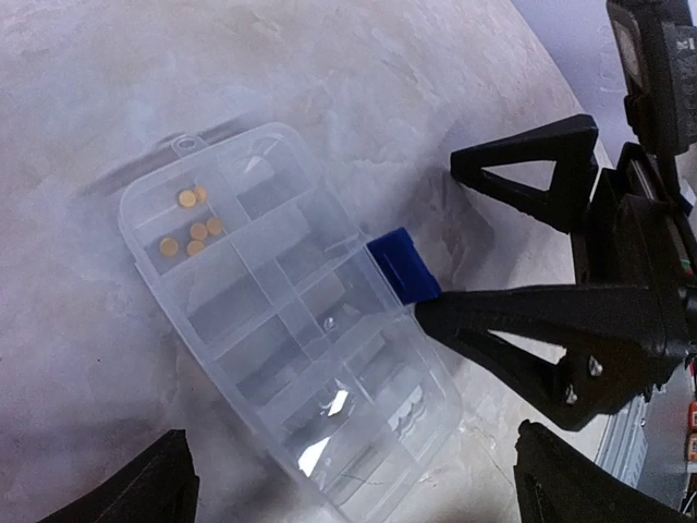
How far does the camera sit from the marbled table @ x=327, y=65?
It's about 169 millimetres away.
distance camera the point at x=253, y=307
Its depth is about 123 millimetres.
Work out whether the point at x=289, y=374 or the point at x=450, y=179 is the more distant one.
the point at x=450, y=179
